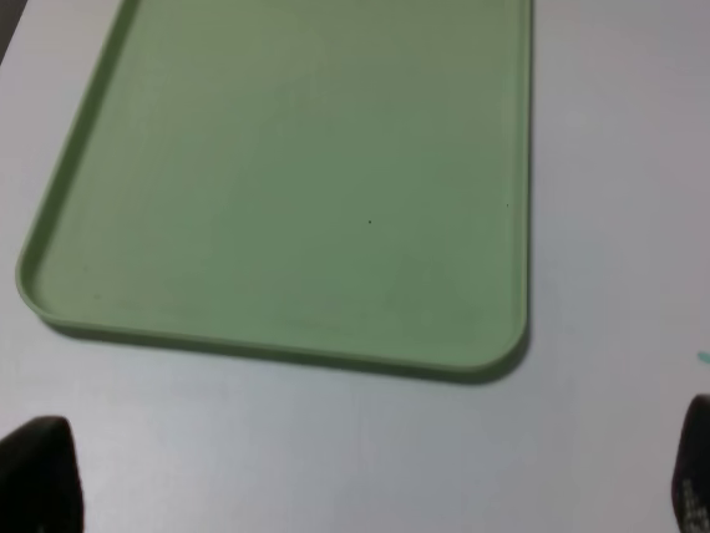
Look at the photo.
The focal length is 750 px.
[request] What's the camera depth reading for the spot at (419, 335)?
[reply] 15.4 inches.
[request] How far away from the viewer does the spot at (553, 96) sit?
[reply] 19.0 inches.
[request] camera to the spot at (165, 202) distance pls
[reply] 17.0 inches.
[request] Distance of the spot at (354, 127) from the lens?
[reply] 18.2 inches.
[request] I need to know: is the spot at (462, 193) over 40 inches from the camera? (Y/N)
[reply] N.
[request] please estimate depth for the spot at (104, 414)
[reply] 14.5 inches.
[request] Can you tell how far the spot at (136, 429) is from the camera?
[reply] 14.4 inches.
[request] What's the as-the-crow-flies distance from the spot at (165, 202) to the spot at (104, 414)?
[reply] 5.0 inches.
